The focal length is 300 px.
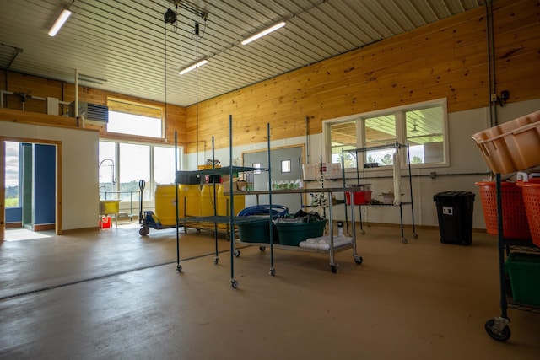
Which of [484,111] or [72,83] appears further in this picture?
[72,83]

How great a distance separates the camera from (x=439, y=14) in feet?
18.7

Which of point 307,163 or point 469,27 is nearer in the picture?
point 469,27

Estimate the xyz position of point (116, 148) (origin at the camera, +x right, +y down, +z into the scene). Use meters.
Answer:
(-4.99, -1.01, 9.77)

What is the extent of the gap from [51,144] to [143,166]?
3.85 metres

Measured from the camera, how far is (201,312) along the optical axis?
217cm

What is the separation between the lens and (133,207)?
9.94 meters

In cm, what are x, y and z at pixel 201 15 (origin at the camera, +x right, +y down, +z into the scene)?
(-128, -307, 562)

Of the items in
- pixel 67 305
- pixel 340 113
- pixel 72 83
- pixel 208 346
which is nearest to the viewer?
pixel 208 346

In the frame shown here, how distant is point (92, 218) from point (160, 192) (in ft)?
6.61

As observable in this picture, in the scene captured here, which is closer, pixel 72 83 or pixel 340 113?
pixel 340 113

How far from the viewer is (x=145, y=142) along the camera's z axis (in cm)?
1035

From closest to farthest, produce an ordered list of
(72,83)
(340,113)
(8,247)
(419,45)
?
1. (8,247)
2. (419,45)
3. (340,113)
4. (72,83)

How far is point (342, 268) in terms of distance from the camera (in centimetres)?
329

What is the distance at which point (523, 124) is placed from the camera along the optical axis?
171 cm

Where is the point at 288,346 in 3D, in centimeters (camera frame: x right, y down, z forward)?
(11, 93, 169)

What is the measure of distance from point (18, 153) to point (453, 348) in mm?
10517

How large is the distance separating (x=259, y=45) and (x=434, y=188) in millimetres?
4831

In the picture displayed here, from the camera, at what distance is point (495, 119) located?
5.15 m

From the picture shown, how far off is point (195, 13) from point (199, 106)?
557cm

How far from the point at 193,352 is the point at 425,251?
350cm

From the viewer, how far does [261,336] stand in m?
1.79

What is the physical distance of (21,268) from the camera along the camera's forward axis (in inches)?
143
